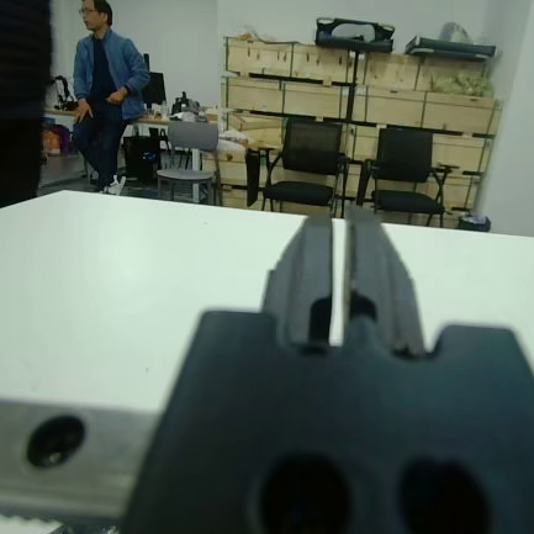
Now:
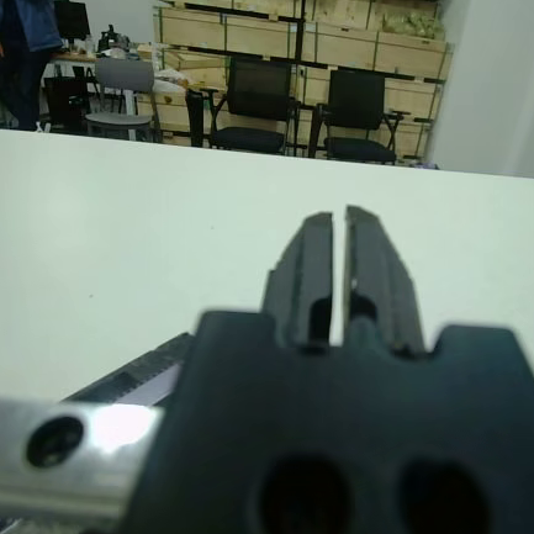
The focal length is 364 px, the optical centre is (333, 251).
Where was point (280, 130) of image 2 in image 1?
[329, 183]
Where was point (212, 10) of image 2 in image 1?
[273, 78]
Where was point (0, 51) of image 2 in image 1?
[90, 113]
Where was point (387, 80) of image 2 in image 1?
[435, 136]
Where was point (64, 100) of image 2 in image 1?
[139, 156]
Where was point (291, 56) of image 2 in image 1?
[342, 116]
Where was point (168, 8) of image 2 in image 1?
[234, 77]
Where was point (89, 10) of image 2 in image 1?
[165, 79]
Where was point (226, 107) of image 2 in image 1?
[280, 163]
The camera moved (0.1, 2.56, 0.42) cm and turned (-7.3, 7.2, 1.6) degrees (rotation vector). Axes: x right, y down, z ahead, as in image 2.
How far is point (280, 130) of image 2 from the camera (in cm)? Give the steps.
Same point in image 1: (329, 183)
Lens distortion: small
With the camera's turn undone = (329, 183) rotated by (7.3, -7.2, -1.6) degrees = (279, 133)
Shift in y = 133 − 130 = 3 px, too small to triangulate
Depth by eye ≈ 241.1 cm
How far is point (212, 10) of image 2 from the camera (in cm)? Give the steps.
Same point in image 1: (273, 78)
Lens distortion: small
With the camera's turn undone = (273, 78) rotated by (7.3, -7.2, -1.6) degrees = (212, 13)
Shift in y = 13 − 10 = 3 px, too small to triangulate
Depth by eye ≈ 237.1 cm
